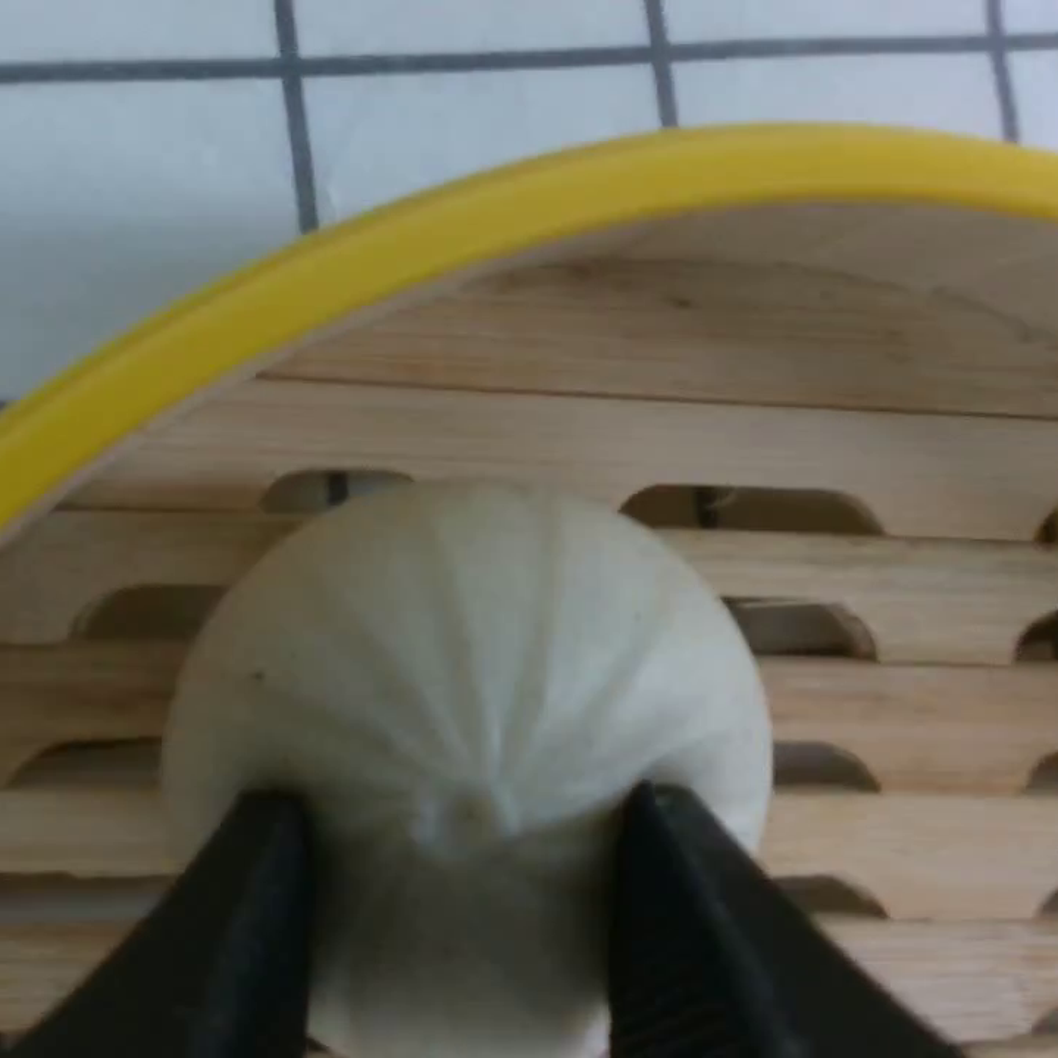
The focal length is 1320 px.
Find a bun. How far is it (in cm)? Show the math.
Pixel: (469, 647)
Endpoints: (160, 769), (772, 769)
Span in the image = 772 − 160 = 612 px
True span ≈ 5.5 cm
Distance = focal length × true span ÷ span in the image = 1320 × 5.5 ÷ 612 = 11.9 cm
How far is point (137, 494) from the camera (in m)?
0.142
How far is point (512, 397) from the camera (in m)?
0.148
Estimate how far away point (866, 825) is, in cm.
15.9
